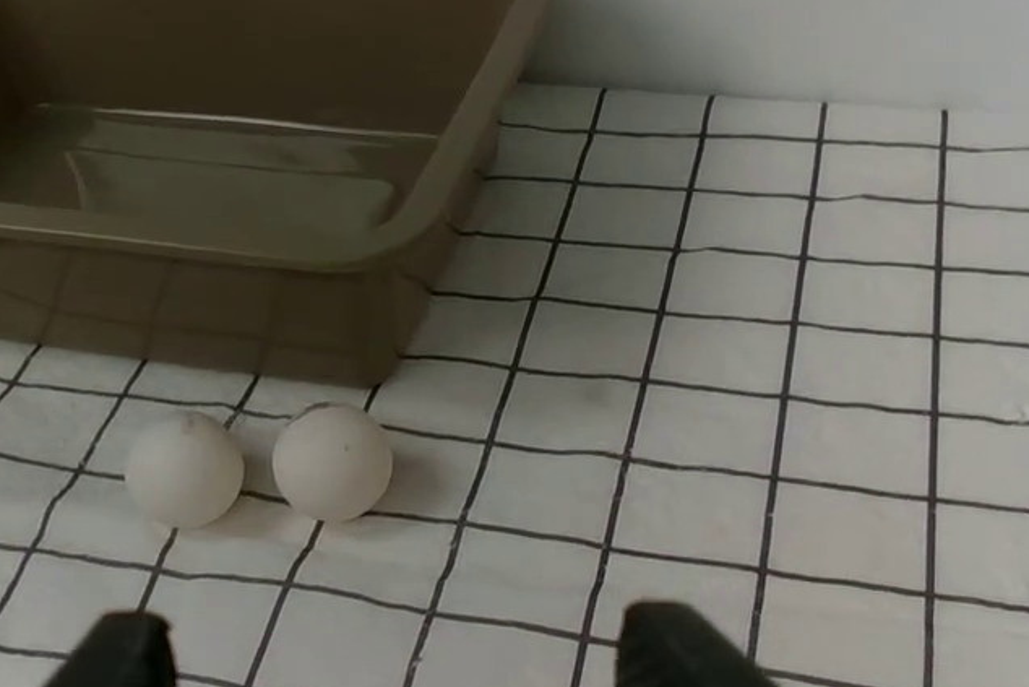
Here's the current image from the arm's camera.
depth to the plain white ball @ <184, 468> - 470 millimetres.
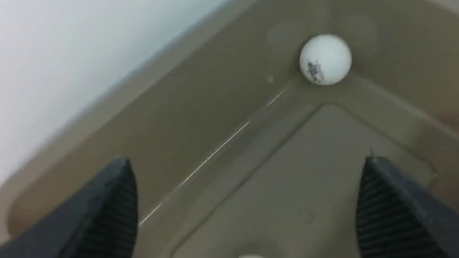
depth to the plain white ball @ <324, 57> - 377 millimetres.
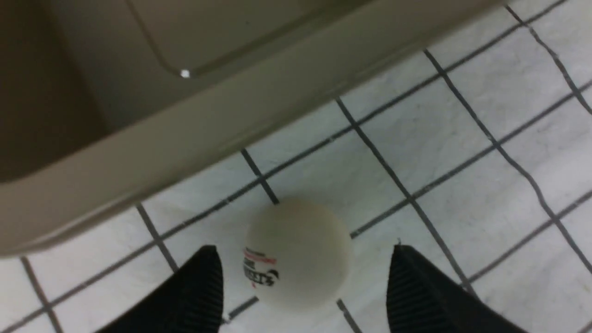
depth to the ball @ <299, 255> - 138 millimetres.
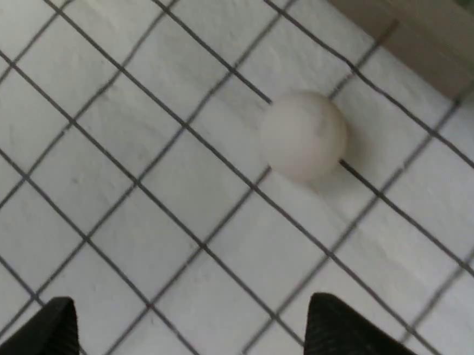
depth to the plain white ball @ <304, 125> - 223 millimetres.
